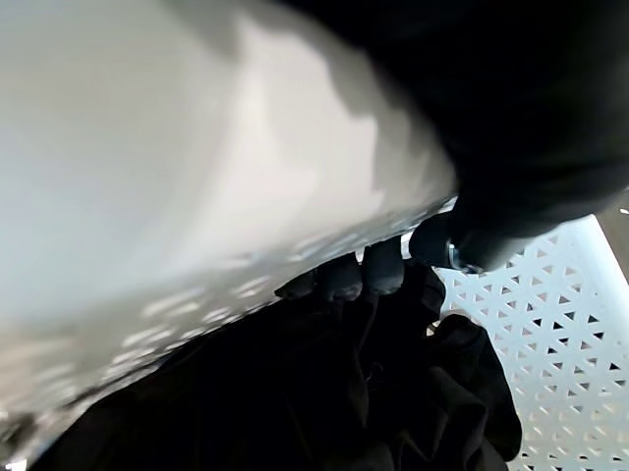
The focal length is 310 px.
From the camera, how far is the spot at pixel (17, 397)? About 2.7 inches from the camera.
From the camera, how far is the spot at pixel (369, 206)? About 2.7 inches from the camera.
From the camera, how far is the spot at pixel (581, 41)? About 1.5 inches from the camera.
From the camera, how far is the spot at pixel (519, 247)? About 3.4 inches from the camera.
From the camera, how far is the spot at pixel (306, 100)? About 1.8 inches from the camera.
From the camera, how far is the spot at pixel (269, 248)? About 2.6 inches from the camera.
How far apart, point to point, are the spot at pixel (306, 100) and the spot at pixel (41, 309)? About 2.0 inches.
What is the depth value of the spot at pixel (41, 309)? The camera is 1.9 inches from the spot at pixel (41, 309).
